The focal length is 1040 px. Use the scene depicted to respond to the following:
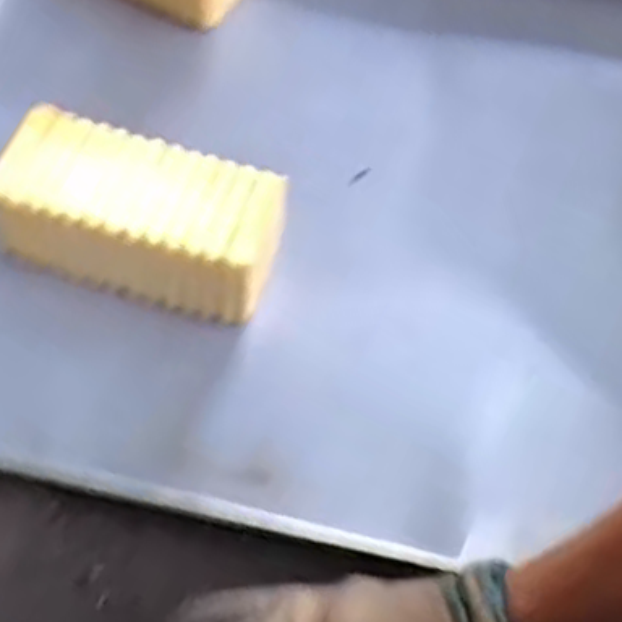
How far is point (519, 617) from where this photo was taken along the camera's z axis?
19.64 inches

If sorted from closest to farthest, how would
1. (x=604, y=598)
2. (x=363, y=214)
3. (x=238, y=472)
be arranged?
(x=604, y=598) < (x=238, y=472) < (x=363, y=214)

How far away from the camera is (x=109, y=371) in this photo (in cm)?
71.0

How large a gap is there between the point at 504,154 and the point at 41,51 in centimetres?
38.7

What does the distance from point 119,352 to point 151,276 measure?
2.18 inches

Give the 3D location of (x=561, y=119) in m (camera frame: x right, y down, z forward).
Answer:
(0.205, -0.157, 0.831)

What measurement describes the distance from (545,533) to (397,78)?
37.5 centimetres

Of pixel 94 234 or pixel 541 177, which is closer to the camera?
pixel 94 234

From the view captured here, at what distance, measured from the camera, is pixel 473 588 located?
1.721 ft

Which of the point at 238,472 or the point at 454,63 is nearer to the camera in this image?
the point at 238,472

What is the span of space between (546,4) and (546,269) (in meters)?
0.288

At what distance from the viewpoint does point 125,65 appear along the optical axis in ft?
2.822

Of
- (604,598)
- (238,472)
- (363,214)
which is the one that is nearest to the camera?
(604,598)

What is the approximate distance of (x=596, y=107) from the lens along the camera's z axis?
83.6 cm

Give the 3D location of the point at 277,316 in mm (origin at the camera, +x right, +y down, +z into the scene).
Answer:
(-22, 3, 719)

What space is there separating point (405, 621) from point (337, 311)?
0.250m

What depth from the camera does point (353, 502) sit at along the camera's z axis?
696 mm

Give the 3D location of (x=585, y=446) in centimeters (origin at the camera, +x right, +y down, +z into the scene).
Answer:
(18.5, 9.0, 70.3)

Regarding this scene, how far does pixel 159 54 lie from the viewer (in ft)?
2.851

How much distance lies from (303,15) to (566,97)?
23.3 cm

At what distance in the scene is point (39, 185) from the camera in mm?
701

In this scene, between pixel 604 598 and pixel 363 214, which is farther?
pixel 363 214

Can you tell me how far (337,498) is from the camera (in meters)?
0.697
